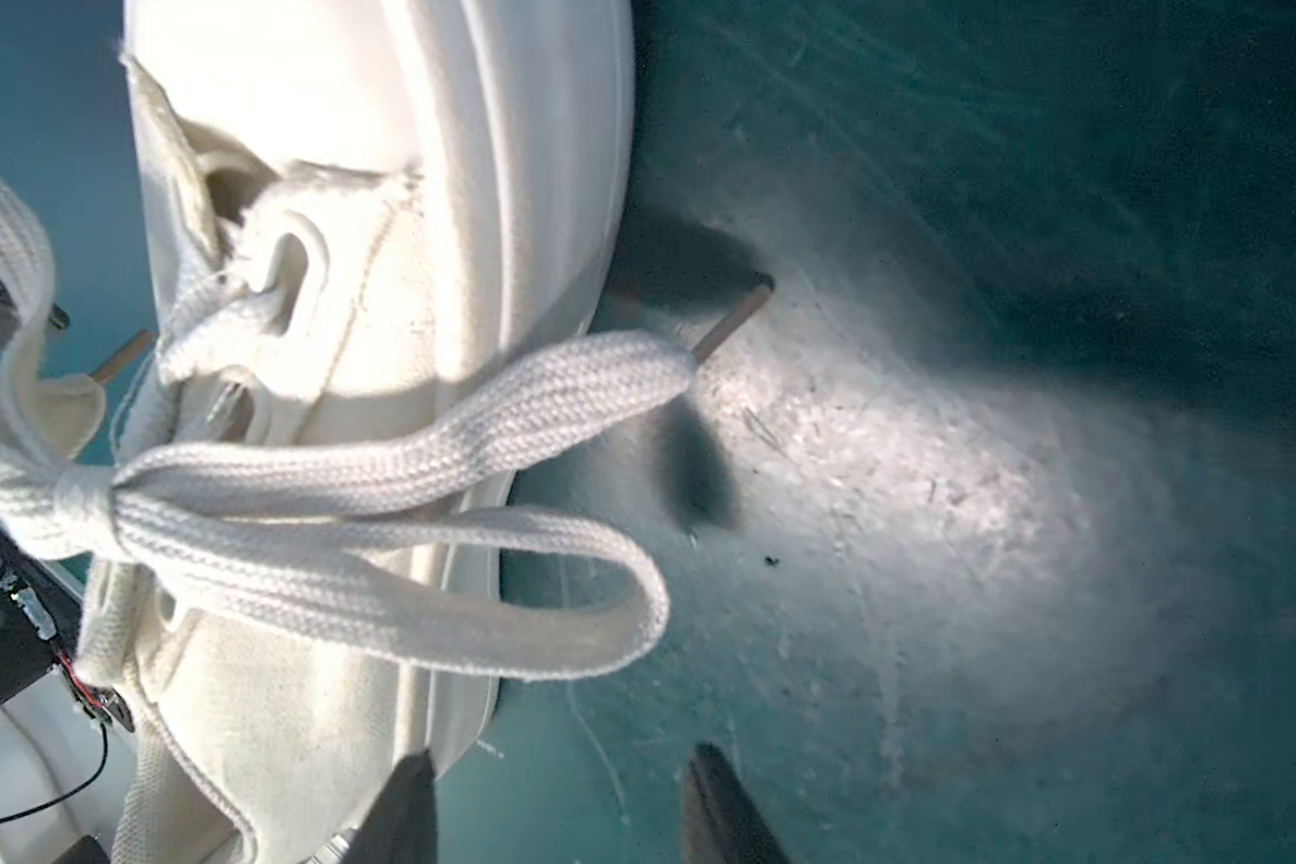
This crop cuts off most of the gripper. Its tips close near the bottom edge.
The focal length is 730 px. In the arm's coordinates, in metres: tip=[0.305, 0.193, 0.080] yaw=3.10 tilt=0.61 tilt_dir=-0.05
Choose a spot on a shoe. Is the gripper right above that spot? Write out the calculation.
Shoe: at (382, 60)
Where the gripper would land: (741, 502)
Offset right in the picture ≈ -0.041 m
Offset up in the picture ≈ 0.078 m
Picture right, in the arm's axes = (cos(yaw), sin(yaw)) = (cos(3.10), sin(3.10)) = (-0.999, 0.042)
Picture up, in the arm's axes = (-sin(yaw), cos(yaw)) = (-0.042, -0.999)
Move = offset right × picture right + offset up × picture up = -0.041 × (-0.999, 0.042) + 0.078 × (-0.042, -0.999) = (0.038, -0.080) m
Goal = tip + move = (0.305, 0.193) + (0.038, -0.080) = (0.343, 0.113) m
Distance to move = √(0.038² + (-0.080)²) = 0.089 m
Lined up (within 0.02 m)? 0.089 ≥ 0.02, so no
